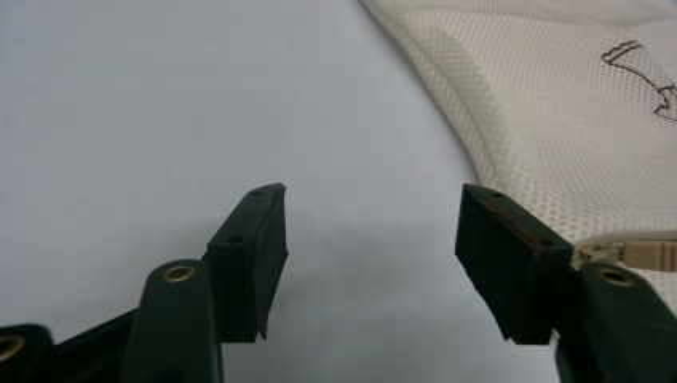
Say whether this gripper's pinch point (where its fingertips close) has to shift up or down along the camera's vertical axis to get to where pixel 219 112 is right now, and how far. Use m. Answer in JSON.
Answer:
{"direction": "up", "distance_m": 0.043}

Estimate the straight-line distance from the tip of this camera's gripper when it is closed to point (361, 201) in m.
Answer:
0.031

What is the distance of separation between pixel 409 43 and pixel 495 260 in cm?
16.3

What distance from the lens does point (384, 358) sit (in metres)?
0.111

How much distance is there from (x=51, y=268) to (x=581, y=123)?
0.262 m

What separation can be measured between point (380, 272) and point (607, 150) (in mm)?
160

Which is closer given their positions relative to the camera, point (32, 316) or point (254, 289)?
point (254, 289)

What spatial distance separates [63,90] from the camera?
0.485 ft

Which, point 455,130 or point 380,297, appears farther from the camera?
point 455,130

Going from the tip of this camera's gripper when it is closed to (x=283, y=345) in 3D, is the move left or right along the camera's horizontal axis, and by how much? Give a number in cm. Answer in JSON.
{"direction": "left", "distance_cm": 2.7}

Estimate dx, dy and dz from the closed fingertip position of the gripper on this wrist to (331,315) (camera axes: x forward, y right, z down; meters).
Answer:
(0.002, -0.012, 0.034)

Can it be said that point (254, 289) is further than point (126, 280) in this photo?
No

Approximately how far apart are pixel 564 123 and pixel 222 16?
0.685 ft

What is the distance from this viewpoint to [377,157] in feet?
0.528

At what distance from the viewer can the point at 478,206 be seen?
0.294 ft

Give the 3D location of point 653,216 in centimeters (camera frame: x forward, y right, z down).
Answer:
(16.1, 14.8, 1.2)

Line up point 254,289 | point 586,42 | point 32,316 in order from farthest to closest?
1. point 586,42
2. point 32,316
3. point 254,289

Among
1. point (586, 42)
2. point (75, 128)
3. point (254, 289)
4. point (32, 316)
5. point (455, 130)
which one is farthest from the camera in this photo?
point (586, 42)

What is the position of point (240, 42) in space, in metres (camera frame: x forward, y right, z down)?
(0.190, -0.054, -0.082)

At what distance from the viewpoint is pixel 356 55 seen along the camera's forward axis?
0.205 m

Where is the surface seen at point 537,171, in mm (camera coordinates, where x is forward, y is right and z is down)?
(173, 100, -10)

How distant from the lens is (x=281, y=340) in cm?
10.8

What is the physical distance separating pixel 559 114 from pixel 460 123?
0.078 metres

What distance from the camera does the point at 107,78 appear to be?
0.156m

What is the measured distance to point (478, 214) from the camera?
0.294 feet

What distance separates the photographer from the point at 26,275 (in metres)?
0.105

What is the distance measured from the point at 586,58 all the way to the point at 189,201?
27.4cm
